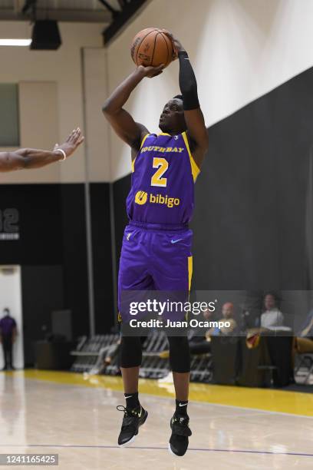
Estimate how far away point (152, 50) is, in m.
10.27
